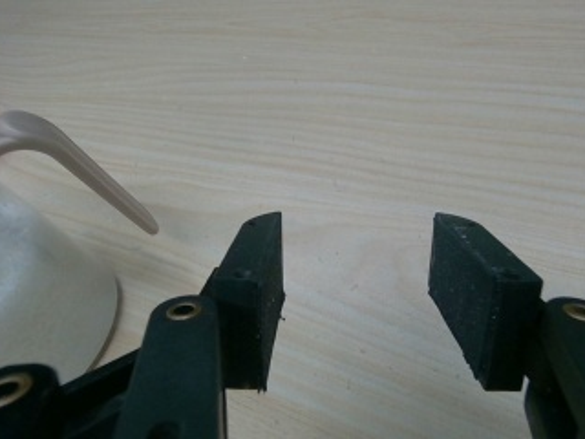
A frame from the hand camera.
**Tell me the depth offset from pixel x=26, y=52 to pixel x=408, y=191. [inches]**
-8.4 inches

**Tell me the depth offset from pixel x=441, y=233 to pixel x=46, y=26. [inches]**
13.0 inches

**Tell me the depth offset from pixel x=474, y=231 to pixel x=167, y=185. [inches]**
5.6 inches

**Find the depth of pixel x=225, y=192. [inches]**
8.4 inches

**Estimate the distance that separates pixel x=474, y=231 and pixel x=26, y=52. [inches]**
18.0 inches

